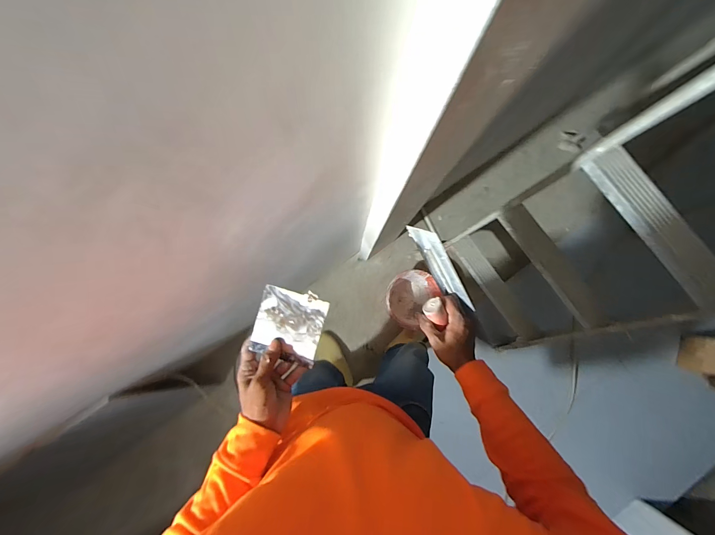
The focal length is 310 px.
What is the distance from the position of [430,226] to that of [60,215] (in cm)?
140.6

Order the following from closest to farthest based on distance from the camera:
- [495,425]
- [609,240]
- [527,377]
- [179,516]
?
[179,516] < [495,425] < [609,240] < [527,377]

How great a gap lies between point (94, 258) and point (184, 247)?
8.5 cm

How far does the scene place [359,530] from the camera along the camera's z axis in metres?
0.242

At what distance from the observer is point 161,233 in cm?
30.9

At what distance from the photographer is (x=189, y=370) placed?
1120mm

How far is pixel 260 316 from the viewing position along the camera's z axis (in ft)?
1.527

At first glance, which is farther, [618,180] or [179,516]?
[618,180]

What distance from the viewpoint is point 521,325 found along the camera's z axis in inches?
50.56

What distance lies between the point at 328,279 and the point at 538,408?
1175mm

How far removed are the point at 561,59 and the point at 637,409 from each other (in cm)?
157.3

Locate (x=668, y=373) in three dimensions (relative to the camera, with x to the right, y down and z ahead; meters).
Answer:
(1.356, 0.464, 1.367)

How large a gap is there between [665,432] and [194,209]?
2050 millimetres

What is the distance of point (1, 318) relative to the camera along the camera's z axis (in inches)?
11.37

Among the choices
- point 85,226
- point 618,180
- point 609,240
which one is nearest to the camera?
point 85,226

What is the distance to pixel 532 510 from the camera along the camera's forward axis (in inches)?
16.39

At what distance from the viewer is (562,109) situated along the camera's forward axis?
147.9 centimetres

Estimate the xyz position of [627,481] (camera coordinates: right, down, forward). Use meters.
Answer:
(1.213, 0.964, 1.412)

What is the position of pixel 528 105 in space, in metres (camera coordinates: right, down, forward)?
(0.788, -0.746, 1.443)

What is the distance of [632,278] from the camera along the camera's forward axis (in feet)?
4.389

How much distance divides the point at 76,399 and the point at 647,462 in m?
2.133

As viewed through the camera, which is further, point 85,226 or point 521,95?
point 521,95

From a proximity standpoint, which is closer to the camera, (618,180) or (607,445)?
(618,180)
